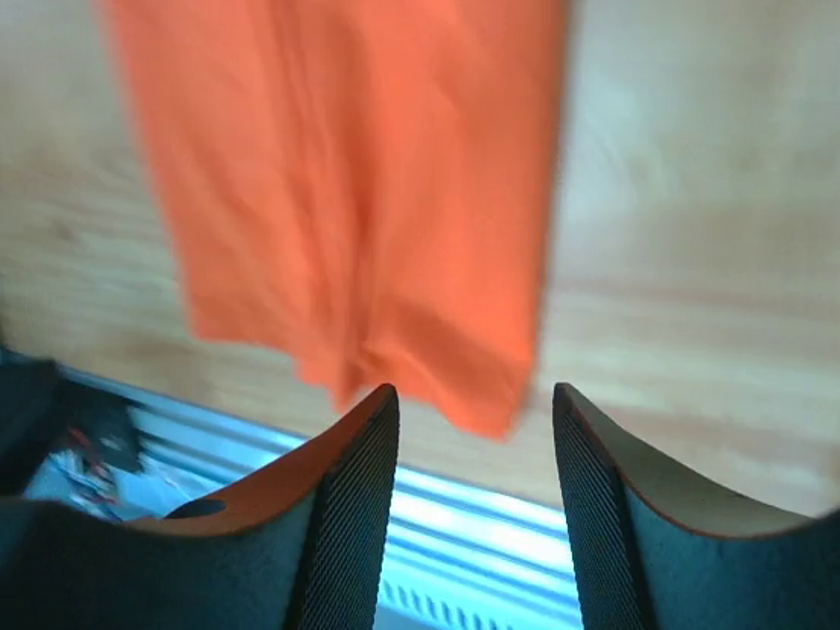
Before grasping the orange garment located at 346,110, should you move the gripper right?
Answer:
No.
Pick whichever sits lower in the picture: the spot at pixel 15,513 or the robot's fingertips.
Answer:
The spot at pixel 15,513.
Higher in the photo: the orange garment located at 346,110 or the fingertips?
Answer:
The orange garment located at 346,110.
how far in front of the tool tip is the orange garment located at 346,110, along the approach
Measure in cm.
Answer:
14.5cm.
